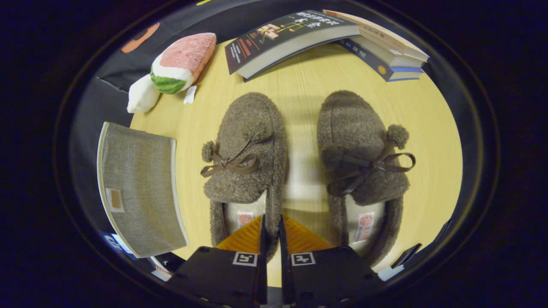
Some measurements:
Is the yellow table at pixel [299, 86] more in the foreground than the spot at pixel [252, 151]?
no

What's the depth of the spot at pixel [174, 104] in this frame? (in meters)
0.257 m

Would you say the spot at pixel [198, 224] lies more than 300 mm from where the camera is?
no

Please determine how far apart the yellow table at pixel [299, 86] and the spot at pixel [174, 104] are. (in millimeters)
312 mm

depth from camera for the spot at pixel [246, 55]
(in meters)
0.170 m

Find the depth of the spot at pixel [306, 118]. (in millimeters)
184 mm

